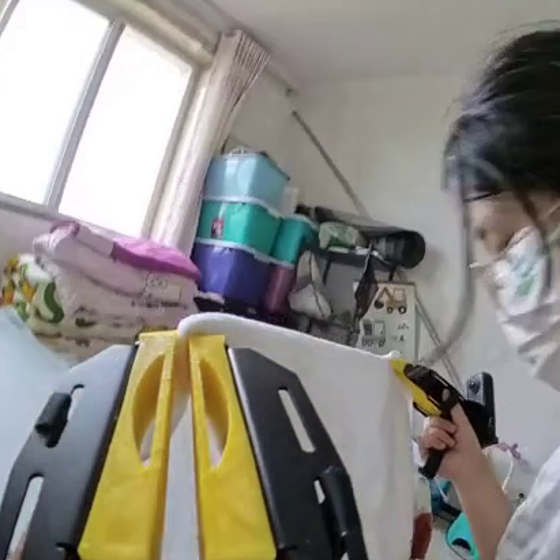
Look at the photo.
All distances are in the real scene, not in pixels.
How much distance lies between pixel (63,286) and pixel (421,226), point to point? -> Measured in 3D, the distance from pixel (63,286) to pixel (421,226) is 114.6 inches.
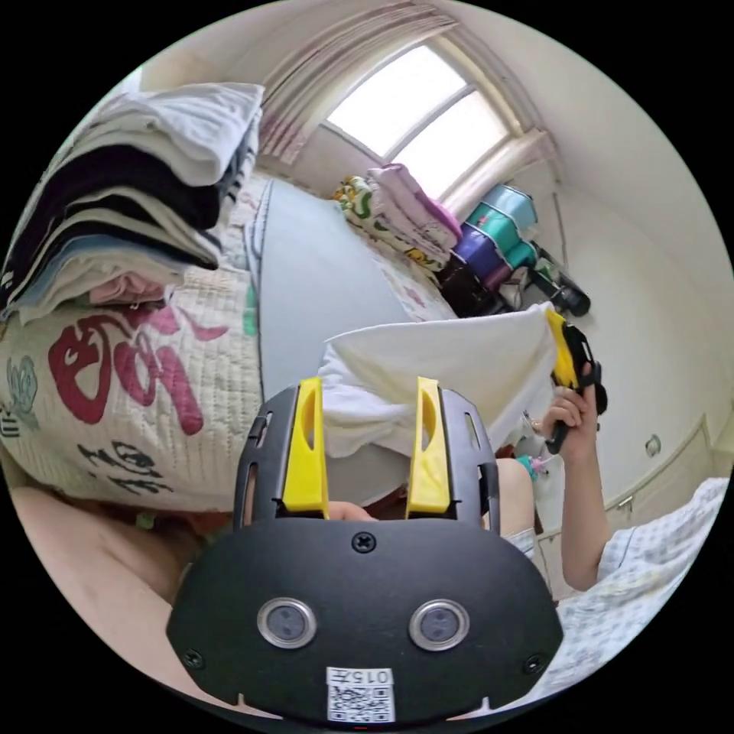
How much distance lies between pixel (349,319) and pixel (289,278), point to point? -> Measured in 3D, the distance from pixel (349,319) to pixel (289,278) is 6.9 inches.
